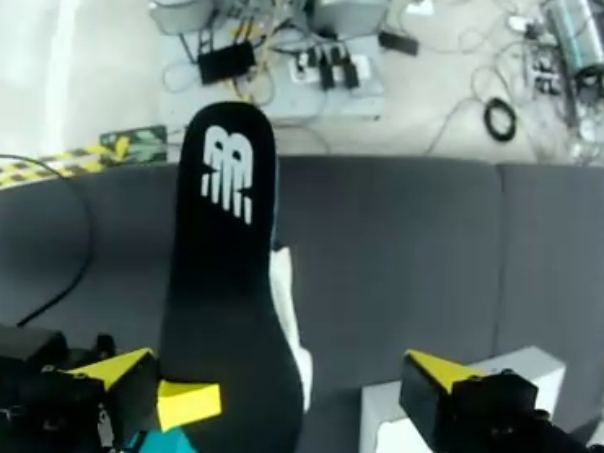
Input: Please compute the straight-line distance between the spot at (0, 292) and the spot at (264, 329). In centimeters, please.
Output: Around 61.6 centimeters.
Input: the depth at the spot at (105, 56)? In centimeters, please.
Output: Around 114.4 centimeters.
Input: Relative to the camera, is the spot at (0, 292) nearer than the spot at (358, 101)?
Output: Yes.
Input: Please determine whether the spot at (157, 199) is closer to the camera than the spot at (339, 95).
Output: Yes.
Input: 200 centimeters: is the spot at (380, 49) farther than that from the camera?
Output: No.
